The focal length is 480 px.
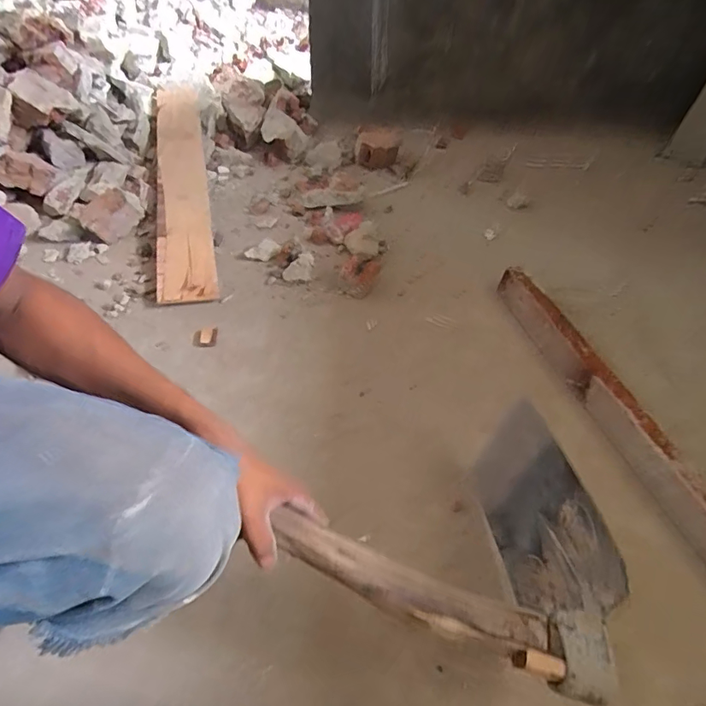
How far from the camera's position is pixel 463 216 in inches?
42.88

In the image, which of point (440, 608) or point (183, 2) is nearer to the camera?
point (440, 608)

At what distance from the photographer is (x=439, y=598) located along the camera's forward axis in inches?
15.84

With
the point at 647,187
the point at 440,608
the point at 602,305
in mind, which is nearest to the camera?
the point at 440,608

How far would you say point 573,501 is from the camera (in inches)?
18.06

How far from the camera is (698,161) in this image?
1.191 metres

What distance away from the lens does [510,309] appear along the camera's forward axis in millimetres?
829

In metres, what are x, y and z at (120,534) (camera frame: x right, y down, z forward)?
(-0.132, 0.103, 0.269)

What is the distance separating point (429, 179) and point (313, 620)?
2.944 feet

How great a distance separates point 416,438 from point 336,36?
1.032 meters

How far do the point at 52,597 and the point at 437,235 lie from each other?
98.6 centimetres

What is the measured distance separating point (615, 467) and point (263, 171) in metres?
0.928

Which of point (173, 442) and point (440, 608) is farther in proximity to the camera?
point (440, 608)

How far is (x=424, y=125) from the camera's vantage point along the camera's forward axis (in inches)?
48.69

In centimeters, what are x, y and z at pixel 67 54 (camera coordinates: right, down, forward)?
(-59.2, -62.1, 99.0)

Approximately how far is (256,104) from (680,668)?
1353 millimetres

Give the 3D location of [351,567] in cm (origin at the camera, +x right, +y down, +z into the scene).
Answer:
(-0.1, 18.4, 40.7)

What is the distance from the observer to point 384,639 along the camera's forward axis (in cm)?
50.0

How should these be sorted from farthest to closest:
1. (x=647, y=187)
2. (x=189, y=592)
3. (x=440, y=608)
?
1. (x=647, y=187)
2. (x=440, y=608)
3. (x=189, y=592)

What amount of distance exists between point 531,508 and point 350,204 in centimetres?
70.0

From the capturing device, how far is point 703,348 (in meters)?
0.760

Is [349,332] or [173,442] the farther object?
[349,332]

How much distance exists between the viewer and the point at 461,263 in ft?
3.416
